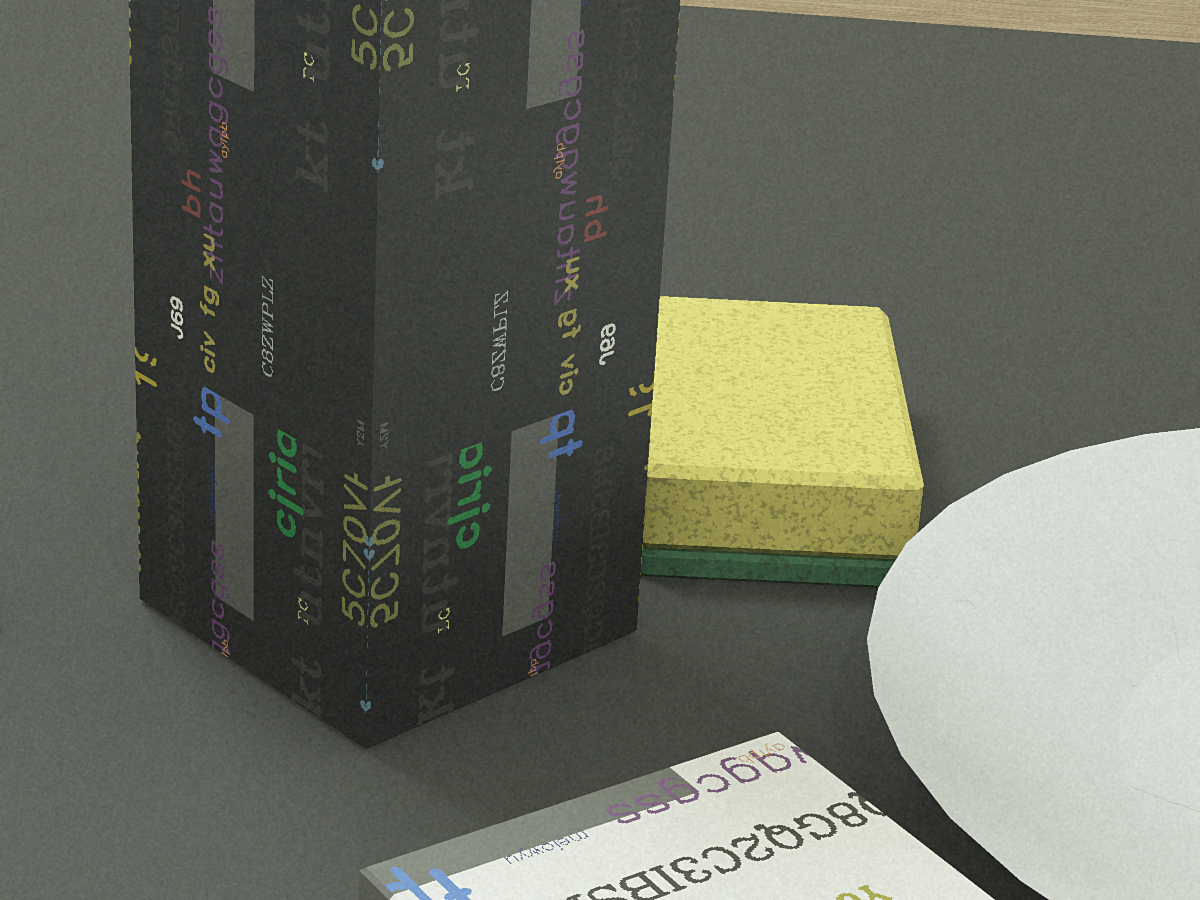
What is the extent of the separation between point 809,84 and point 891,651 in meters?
0.36

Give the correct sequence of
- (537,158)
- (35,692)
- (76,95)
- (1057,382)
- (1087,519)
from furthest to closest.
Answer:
1. (76,95)
2. (1057,382)
3. (1087,519)
4. (35,692)
5. (537,158)

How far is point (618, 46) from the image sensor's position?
50.1 centimetres

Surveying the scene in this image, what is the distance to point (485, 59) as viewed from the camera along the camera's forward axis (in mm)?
480

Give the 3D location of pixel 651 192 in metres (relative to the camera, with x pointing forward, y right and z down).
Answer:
(0.521, 0.009, -0.046)

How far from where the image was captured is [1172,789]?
1.700 feet

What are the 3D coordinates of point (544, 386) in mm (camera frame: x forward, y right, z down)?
(520, -10, -11)

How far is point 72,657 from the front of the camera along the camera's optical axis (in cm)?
54.5

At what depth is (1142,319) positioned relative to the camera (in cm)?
71.3

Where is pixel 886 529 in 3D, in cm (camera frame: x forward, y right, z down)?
(57.9, 5.6, 1.6)

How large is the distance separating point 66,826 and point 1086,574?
0.20 metres

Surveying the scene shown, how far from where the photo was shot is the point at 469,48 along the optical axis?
0.48 meters

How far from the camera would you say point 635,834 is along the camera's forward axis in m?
0.45

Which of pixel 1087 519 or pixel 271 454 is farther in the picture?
pixel 1087 519

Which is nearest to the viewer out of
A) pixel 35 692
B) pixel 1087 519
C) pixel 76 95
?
pixel 35 692

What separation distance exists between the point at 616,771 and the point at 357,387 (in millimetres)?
85

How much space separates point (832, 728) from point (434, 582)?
0.08m

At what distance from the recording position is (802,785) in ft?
1.53

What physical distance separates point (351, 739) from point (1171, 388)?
0.24 metres

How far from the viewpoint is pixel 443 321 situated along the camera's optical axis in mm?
496

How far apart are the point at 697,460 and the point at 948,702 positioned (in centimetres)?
8.6

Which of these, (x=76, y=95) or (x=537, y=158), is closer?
(x=537, y=158)
